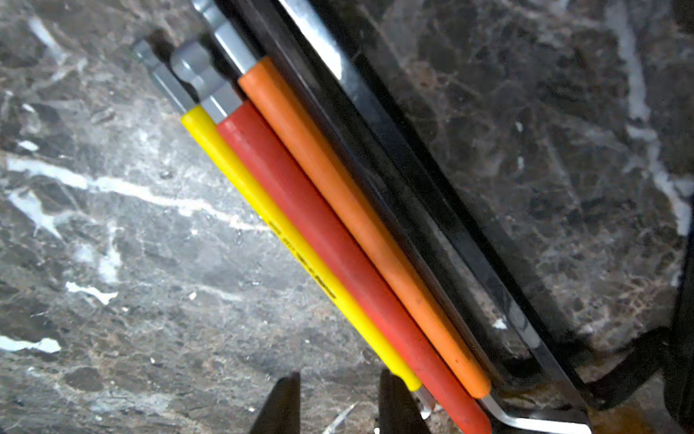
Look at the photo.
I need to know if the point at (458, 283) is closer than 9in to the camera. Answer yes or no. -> yes
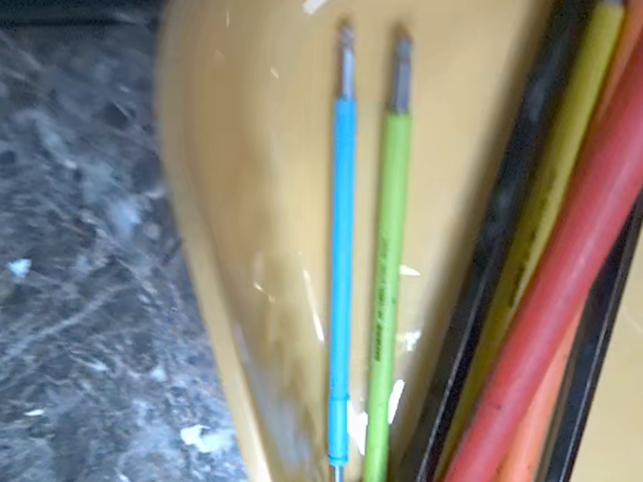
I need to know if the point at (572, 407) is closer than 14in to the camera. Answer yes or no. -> yes
